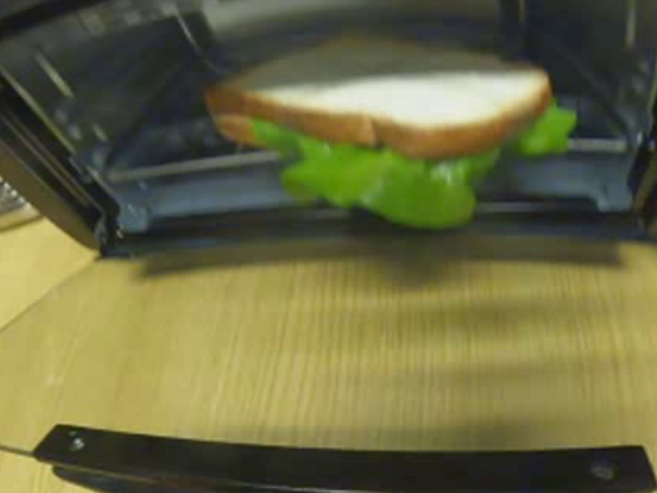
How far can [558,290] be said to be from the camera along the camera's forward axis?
0.741ft

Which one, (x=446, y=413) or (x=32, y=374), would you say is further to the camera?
(x=32, y=374)

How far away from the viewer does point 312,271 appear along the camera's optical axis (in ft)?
0.869

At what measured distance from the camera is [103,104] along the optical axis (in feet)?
0.824

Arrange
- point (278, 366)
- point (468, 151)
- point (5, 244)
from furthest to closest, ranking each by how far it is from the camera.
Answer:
point (5, 244)
point (278, 366)
point (468, 151)

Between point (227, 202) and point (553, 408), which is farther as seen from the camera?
point (227, 202)

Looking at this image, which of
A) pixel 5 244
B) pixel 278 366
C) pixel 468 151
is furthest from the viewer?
pixel 5 244

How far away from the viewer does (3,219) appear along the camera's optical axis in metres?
0.372

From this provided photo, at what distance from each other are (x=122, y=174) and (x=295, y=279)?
0.389 feet

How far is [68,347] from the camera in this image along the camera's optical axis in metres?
0.275

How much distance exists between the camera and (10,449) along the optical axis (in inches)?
9.34

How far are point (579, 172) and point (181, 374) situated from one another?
0.742 feet

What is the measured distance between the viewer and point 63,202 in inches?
9.81

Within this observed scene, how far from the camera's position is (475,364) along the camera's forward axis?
0.212 m

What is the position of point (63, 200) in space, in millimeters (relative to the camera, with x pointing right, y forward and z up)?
(-139, 248, 33)

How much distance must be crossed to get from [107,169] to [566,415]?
264 millimetres

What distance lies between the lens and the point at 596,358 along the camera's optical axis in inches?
7.86

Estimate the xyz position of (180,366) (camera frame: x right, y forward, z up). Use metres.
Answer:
(-0.076, 0.248, -0.068)

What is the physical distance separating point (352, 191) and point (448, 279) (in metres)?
0.082

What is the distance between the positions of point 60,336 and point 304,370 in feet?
0.534

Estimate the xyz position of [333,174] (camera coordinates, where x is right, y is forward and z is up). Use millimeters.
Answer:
(2, 198, 32)

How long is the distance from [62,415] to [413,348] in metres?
0.196

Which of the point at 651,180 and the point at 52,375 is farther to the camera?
the point at 52,375
